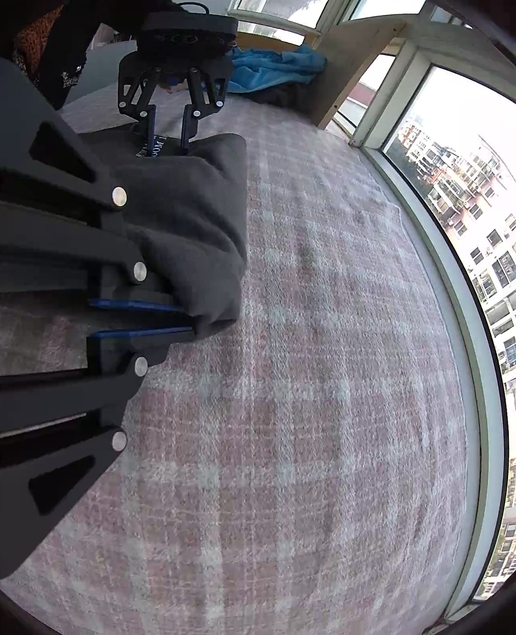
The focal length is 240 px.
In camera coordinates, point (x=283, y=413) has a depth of 136 mm.
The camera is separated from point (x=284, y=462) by 120 mm.
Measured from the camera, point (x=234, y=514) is 97 mm away.
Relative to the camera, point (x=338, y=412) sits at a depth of 146 mm.
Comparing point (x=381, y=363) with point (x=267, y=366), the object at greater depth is point (x=381, y=363).
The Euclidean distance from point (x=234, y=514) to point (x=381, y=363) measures 156 mm.
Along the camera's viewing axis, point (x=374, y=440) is 141 mm out.
